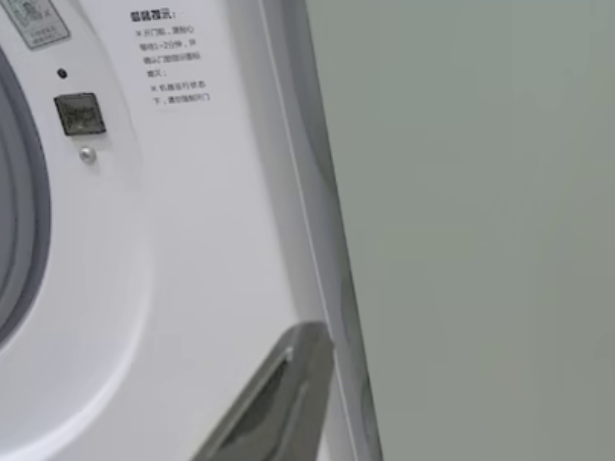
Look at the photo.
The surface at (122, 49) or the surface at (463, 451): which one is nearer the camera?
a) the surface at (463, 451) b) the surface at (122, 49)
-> b) the surface at (122, 49)
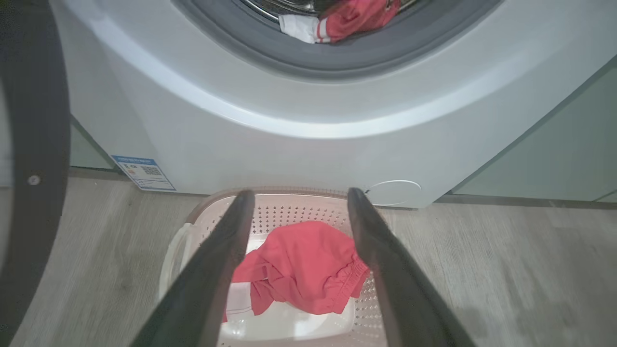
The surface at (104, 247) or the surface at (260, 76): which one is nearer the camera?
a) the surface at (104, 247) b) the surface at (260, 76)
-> b) the surface at (260, 76)
